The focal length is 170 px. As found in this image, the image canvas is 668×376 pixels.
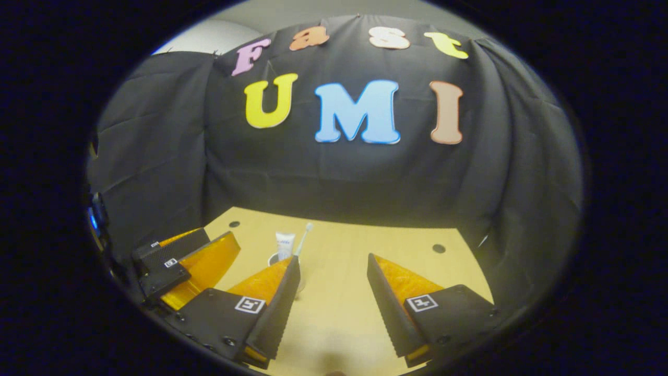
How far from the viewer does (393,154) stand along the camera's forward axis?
655 mm

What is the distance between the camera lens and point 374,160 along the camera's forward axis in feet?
2.253

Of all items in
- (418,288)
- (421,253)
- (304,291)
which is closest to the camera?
(418,288)

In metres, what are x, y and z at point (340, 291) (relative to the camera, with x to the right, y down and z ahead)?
(0.015, 0.301, 0.378)

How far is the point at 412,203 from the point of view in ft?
2.338

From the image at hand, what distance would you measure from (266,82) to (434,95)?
83.4cm

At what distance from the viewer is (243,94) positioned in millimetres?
691

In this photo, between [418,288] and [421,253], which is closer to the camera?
[418,288]

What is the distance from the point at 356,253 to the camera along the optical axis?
53.1cm

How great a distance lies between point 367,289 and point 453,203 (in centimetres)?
60.7

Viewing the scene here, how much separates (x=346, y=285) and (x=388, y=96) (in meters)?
0.803

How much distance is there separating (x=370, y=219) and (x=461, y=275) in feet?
1.680

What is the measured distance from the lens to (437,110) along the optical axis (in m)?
0.533

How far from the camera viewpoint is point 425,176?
0.657m

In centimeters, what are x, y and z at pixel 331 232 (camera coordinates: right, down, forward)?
(-1.2, 18.1, 65.4)

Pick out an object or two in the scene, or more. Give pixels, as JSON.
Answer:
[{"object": "toothpaste tube", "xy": [284, 245]}]

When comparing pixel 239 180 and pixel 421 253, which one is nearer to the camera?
pixel 421 253

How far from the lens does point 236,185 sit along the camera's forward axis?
0.891m
